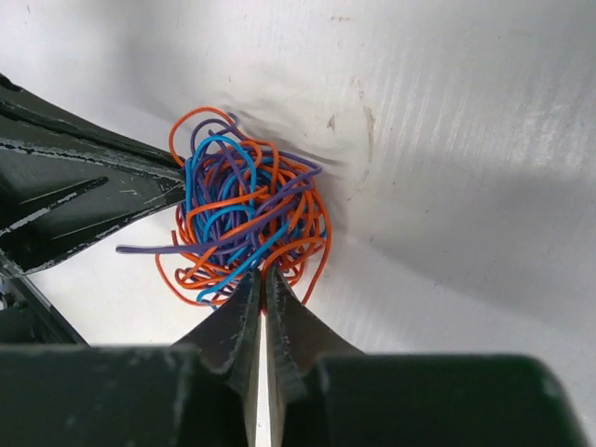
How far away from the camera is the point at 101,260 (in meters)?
0.302

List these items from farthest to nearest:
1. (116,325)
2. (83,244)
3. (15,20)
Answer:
(15,20) > (116,325) > (83,244)

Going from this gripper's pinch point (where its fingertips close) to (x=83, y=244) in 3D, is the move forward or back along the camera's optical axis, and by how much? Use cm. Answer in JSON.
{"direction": "forward", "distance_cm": 2.0}

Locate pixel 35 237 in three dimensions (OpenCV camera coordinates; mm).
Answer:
(-113, 6, 165)

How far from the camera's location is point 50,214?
162 millimetres

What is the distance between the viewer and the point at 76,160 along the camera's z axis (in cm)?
14.8

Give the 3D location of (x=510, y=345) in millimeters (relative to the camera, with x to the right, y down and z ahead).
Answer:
(66, 38, 130)

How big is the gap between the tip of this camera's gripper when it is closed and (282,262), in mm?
10

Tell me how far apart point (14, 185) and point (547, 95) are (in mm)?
185

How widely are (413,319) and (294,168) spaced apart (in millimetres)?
73

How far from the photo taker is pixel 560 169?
114 mm

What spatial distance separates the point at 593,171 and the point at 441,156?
39 mm

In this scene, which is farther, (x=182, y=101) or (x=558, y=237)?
(x=182, y=101)

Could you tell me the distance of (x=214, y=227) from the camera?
157 millimetres

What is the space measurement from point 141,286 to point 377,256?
7.22 inches

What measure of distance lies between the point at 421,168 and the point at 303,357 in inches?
3.47

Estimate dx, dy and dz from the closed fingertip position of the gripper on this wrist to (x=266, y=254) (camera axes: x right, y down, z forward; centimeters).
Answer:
(0.1, -0.7, 0.2)

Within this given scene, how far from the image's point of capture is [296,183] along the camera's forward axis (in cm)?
15.3

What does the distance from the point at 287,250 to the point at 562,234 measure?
0.086m

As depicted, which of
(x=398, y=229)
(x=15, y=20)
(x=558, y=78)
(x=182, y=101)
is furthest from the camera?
(x=15, y=20)

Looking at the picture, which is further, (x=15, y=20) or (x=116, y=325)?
(x=15, y=20)

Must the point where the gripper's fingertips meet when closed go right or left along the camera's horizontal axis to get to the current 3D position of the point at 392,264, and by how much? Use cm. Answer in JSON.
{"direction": "right", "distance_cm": 4.7}

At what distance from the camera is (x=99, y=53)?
9.90 inches

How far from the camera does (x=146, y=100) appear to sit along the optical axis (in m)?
0.228

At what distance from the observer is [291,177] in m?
0.155

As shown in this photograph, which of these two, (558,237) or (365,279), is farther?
(365,279)

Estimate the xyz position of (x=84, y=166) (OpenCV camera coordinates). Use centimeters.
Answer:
(-8.5, -2.3, 15.3)
